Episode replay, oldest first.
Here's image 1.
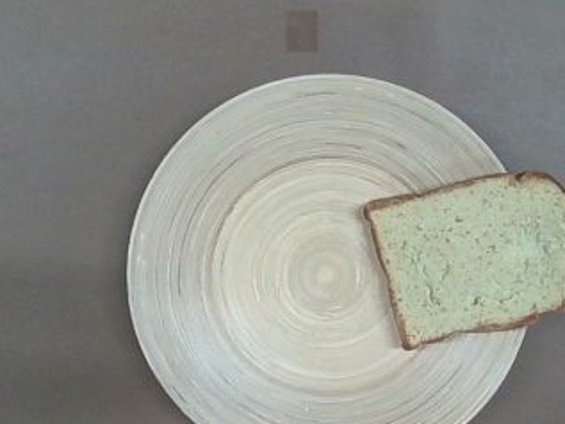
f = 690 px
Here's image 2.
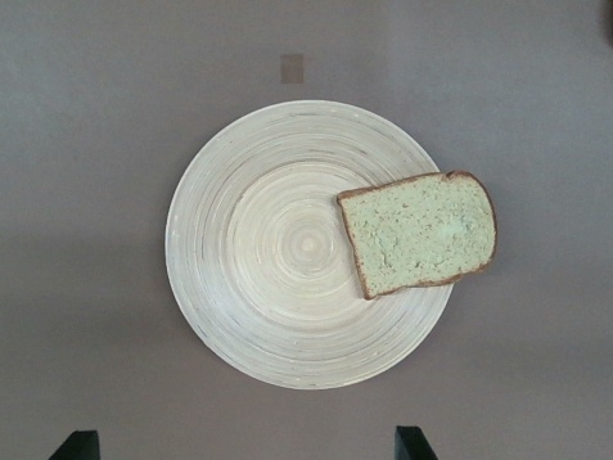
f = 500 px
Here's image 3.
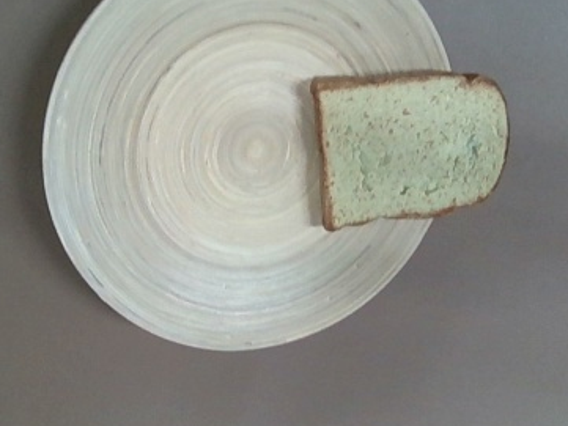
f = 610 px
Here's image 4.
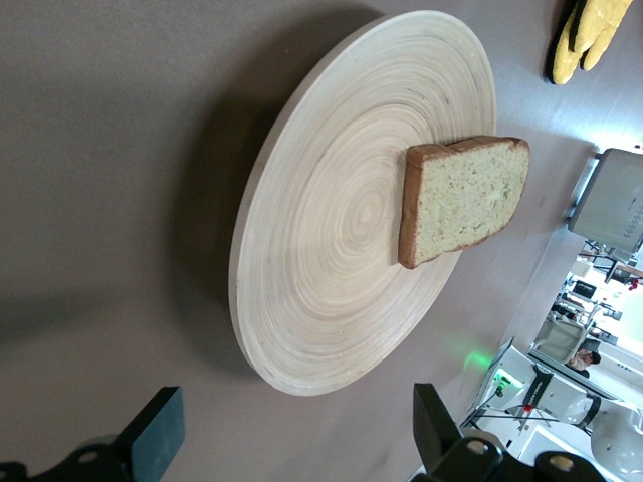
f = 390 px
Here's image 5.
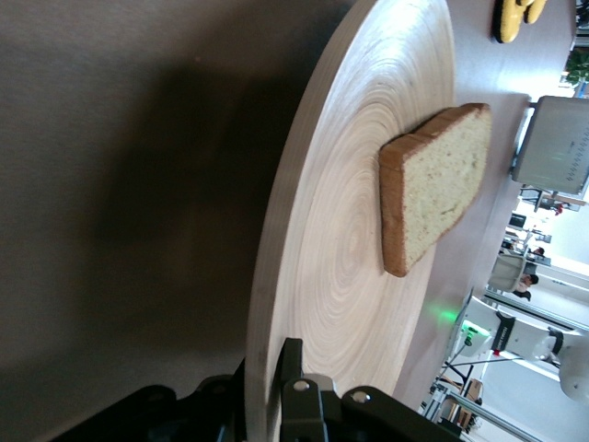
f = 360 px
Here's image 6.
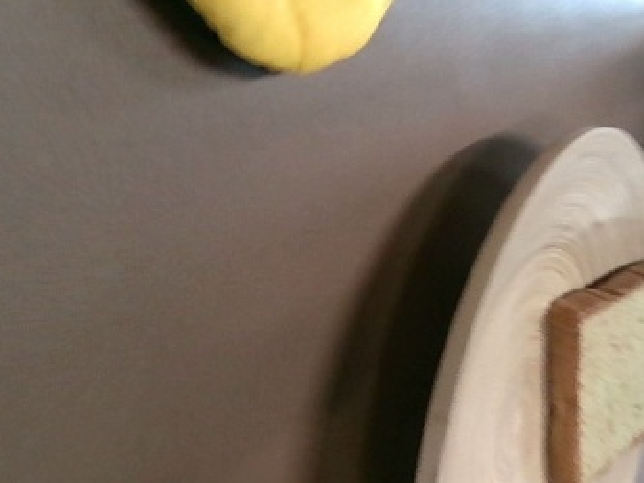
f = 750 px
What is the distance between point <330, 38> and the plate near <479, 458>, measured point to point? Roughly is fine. around 19 cm
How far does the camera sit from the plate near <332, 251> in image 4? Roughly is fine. around 31 cm
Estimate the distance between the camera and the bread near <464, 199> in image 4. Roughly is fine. around 36 cm
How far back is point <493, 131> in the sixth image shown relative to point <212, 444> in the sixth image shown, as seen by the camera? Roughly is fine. around 12 cm
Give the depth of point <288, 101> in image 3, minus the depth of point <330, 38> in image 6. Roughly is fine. 25 cm
